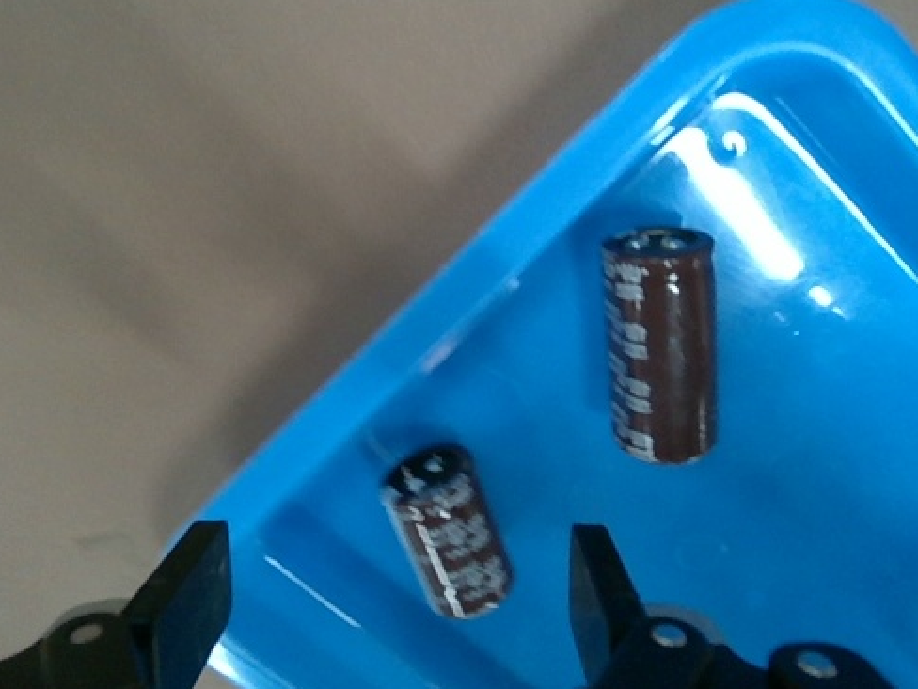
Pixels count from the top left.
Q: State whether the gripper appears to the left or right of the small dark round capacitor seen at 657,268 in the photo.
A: left
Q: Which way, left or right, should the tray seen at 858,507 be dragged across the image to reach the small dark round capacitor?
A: left
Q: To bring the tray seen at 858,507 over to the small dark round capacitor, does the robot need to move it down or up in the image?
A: up
